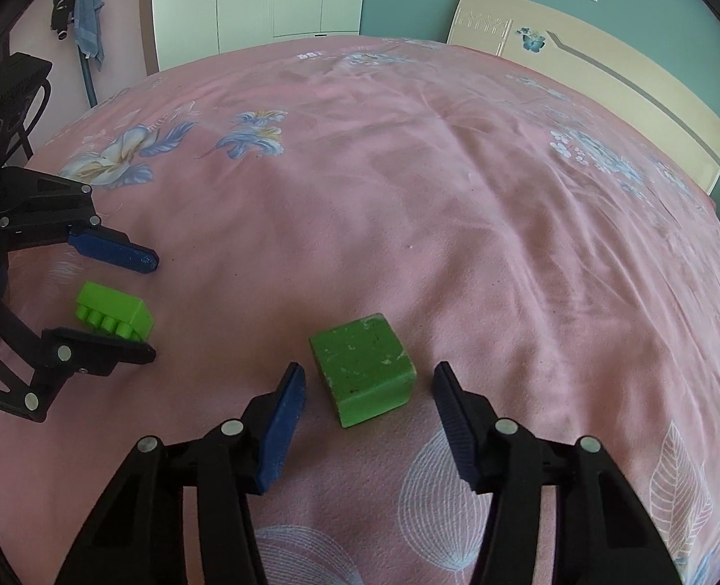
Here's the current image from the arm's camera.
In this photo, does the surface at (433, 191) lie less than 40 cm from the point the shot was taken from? yes
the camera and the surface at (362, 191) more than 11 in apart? no
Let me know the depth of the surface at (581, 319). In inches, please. about 5.6 in
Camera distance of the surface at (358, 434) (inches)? about 4.2 in
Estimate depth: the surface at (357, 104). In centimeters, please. about 30.7 cm
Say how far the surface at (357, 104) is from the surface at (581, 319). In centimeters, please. about 32.2 cm
